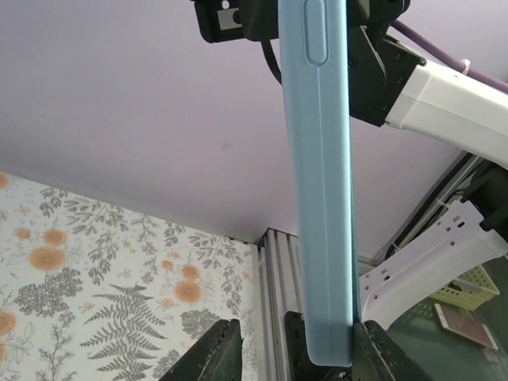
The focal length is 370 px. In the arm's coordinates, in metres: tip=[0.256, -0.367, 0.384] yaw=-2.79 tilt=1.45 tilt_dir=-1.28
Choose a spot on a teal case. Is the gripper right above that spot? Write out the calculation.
Teal case: pixel (312, 19)
Spot straight below the gripper: (297, 340)
Error right in the picture ≈ -0.029 m, after correcting for the viewing angle (in raw pixels, the point is right of the landing spot)
Error up in the picture ≈ 0.018 m
Picture right, in the arm's axes = (cos(yaw), sin(yaw)) = (cos(-2.79), sin(-2.79)) = (-0.939, -0.344)
Picture up, in the arm's axes = (-sin(yaw), cos(yaw)) = (0.344, -0.939)
Move = error right × picture right + error up × picture up = -0.029 × (-0.939, -0.344) + 0.018 × (0.344, -0.939) = (0.033, -0.007) m
Goal = tip + move = (0.256, -0.367) + (0.033, -0.007) = (0.289, -0.374) m
Length of the move = √(0.033² + (-0.007)²) = 0.034 m
Lined up (within 0.02 m)? 0.034 ≥ 0.02, so no
